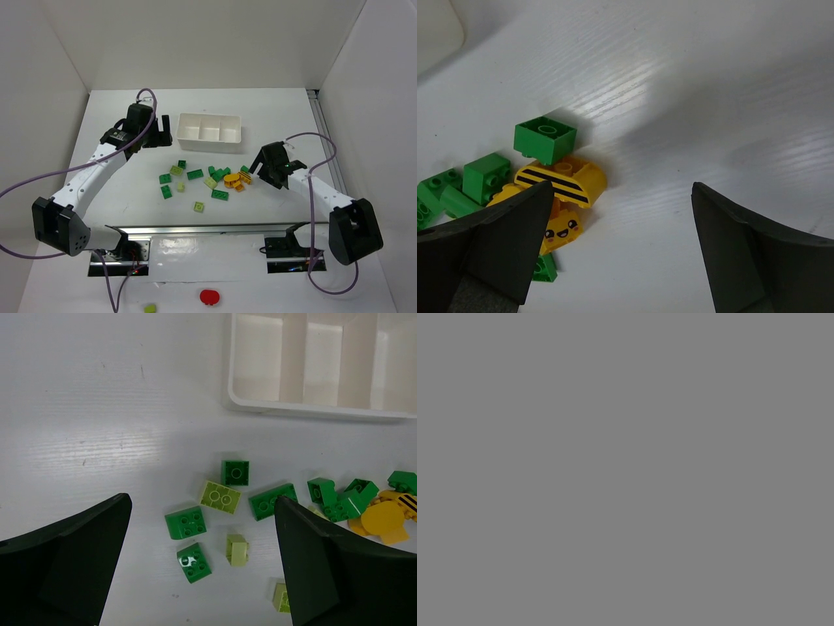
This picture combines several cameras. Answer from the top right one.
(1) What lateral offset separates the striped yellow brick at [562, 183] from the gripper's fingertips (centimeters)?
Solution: 4.3 centimeters to the left
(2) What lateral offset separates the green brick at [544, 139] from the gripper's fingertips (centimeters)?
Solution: 5.2 centimeters to the left
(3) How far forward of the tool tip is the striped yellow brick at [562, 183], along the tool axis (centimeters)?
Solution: ~1.8 centimeters
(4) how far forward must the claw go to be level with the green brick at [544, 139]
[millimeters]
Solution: ~35 millimeters
